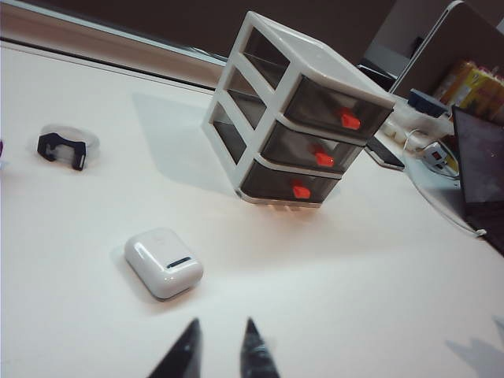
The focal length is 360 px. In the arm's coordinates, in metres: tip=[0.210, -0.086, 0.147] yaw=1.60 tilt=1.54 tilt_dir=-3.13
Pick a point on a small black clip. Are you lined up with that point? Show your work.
Small black clip: pixel (51, 139)
Where the gripper would land if lowered straight down: below the picture
Offset right in the picture ≈ -0.139 m
Offset up in the picture ≈ 0.221 m
Picture right, in the arm's axes = (cos(yaw), sin(yaw)) = (cos(1.60), sin(1.60)) = (-0.029, 1.000)
Picture up, in the arm's axes = (-sin(yaw), cos(yaw)) = (-1.000, -0.029)
Move = offset right × picture right + offset up × picture up = -0.139 × (-0.029, 1.000) + 0.221 × (-1.000, -0.029) = (-0.217, -0.145) m
Goal = tip + move = (0.210, -0.086) + (-0.217, -0.145) = (-0.007, -0.231) m
Length of the move = √((-0.217)² + (-0.145)²) = 0.261 m
Lined up (within 0.02 m)? 0.261 ≥ 0.02, so no
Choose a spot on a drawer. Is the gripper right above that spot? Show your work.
Drawer: pixel (263, 183)
Where the gripper would land if lowered straight down: below the picture
Offset right in the picture ≈ 0.056 m
Offset up in the picture ≈ 0.274 m
Picture right, in the arm's axes = (cos(yaw), sin(yaw)) = (cos(1.60), sin(1.60)) = (-0.029, 1.000)
Picture up, in the arm's axes = (-sin(yaw), cos(yaw)) = (-1.000, -0.029)
Move = offset right × picture right + offset up × picture up = 0.056 × (-0.029, 1.000) + 0.274 × (-1.000, -0.029) = (-0.276, 0.048) m
Goal = tip + move = (0.210, -0.086) + (-0.276, 0.048) = (-0.066, -0.038) m
Length of the move = √((-0.276)² + 0.048²) = 0.280 m
Lined up (within 0.02 m)? 0.280 ≥ 0.02, so no
